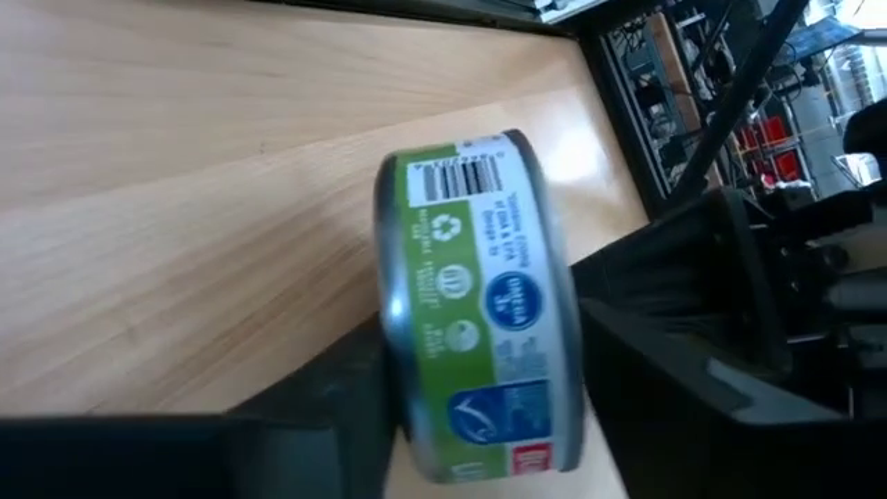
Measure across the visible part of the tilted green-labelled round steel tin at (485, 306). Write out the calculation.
Real span ≈ 3.7 cm
Endpoints: (381, 320), (573, 295)
Span in pixels = √((573 − 381)² + (320 − 295)²) = 194 px
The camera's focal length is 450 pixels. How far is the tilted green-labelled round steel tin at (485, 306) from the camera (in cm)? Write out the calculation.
Depth = focal length × real span / span in pixels = 450 × 3.7 / 194 = 8.6 cm
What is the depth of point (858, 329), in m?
0.143
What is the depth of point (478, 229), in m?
0.087
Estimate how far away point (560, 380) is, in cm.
8.4
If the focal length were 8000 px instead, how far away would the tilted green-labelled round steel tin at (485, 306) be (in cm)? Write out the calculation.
Depth = focal length × real span / span in pixels = 8000 × 3.7 / 194 = 152.6 cm
